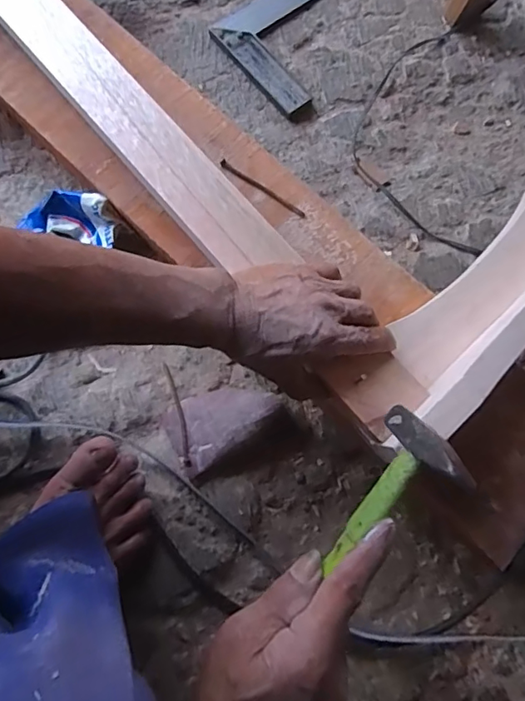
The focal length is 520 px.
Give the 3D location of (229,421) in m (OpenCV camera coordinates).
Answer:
(-0.033, 0.064, 0.522)

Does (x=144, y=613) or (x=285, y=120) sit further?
(x=285, y=120)

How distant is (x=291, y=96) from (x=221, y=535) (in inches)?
19.06

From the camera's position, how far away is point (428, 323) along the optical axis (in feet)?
1.57

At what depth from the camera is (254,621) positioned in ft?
1.13

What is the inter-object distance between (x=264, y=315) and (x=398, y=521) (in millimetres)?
279

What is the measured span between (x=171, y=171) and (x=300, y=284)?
16.5cm

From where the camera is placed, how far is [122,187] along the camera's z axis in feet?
1.63

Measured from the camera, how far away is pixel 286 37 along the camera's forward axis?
0.60 meters

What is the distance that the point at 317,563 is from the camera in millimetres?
363

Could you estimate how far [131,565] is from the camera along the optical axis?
0.51m

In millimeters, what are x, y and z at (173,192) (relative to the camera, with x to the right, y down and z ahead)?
(-82, -145, 449)

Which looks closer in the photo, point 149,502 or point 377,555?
point 377,555

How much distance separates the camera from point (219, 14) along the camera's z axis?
59.7cm

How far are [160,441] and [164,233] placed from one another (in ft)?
0.68

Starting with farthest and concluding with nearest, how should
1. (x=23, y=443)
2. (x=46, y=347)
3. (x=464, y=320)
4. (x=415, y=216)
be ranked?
(x=415, y=216) → (x=23, y=443) → (x=464, y=320) → (x=46, y=347)

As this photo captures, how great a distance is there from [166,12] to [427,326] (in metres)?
0.51

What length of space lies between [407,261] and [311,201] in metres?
0.14

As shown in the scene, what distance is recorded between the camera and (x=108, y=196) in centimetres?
49.8

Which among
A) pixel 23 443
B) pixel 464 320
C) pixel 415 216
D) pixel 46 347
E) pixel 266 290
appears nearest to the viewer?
pixel 46 347

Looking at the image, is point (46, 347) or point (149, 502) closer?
point (46, 347)

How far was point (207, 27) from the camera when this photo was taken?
591 mm

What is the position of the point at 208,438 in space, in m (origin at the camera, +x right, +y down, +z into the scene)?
(-0.054, 0.080, 0.523)
